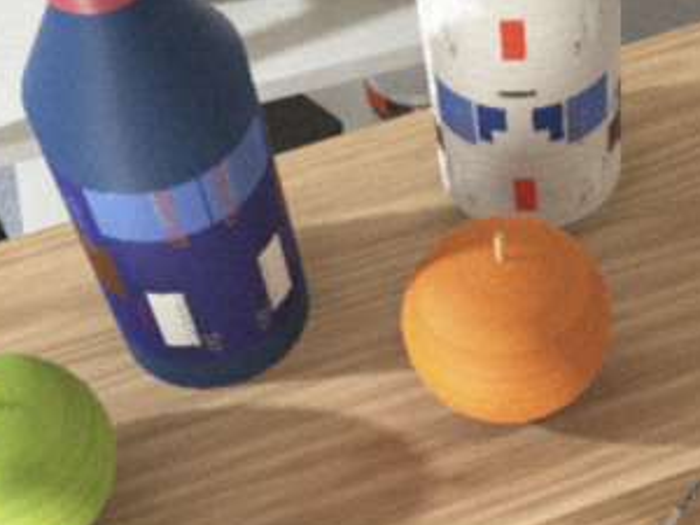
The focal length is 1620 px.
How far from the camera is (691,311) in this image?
20.02 inches

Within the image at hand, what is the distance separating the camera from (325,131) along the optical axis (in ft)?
3.65

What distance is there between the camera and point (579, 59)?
0.47m

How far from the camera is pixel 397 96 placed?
1.09 metres
